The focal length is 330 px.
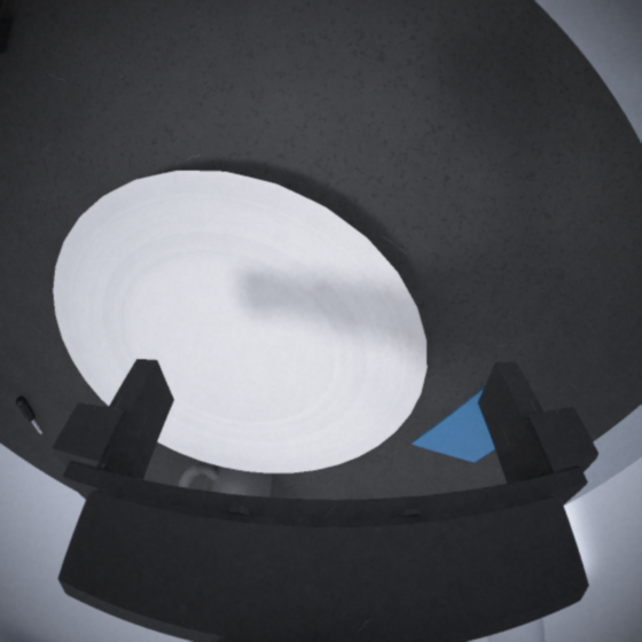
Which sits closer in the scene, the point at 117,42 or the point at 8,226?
the point at 117,42

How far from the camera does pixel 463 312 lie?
173mm

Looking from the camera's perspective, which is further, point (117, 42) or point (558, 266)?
point (558, 266)

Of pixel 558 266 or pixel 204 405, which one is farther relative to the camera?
pixel 204 405

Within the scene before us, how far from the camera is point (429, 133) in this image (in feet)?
0.388

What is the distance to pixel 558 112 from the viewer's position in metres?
0.101

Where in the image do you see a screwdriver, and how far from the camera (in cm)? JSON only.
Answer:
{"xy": [28, 412], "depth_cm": 28.6}

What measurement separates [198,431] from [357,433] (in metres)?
0.129

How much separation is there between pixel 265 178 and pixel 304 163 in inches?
0.75

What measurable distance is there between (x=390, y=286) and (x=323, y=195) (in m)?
0.051

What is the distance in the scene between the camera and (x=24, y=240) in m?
0.155

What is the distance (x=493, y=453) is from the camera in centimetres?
27.0

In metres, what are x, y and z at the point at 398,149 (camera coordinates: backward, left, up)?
(-0.124, -0.033, 0.074)

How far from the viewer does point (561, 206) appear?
12.9 cm

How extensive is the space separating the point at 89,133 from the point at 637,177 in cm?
29.9

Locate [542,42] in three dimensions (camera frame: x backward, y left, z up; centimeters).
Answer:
(-8.2, -9.8, 12.3)

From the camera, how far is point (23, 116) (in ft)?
0.342

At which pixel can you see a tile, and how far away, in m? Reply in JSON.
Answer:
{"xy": [460, 432], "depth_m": 0.243}

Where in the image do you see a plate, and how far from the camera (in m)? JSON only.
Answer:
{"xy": [242, 319], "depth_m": 0.180}

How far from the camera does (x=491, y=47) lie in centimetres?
8.9
